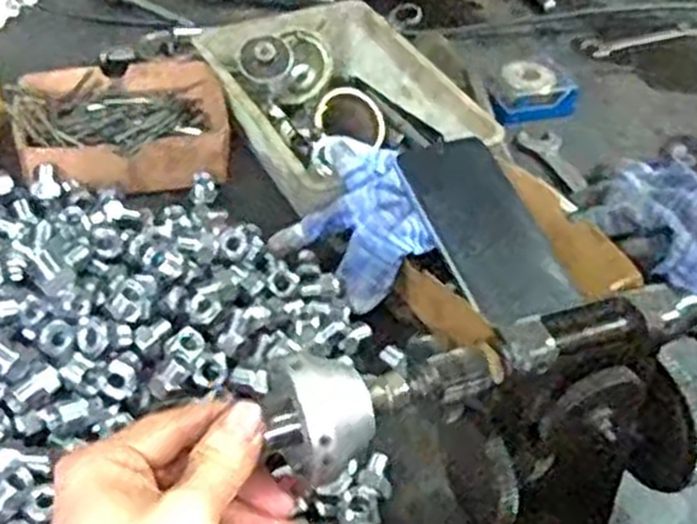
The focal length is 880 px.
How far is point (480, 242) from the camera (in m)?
0.61
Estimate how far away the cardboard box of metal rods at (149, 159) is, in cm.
74.9
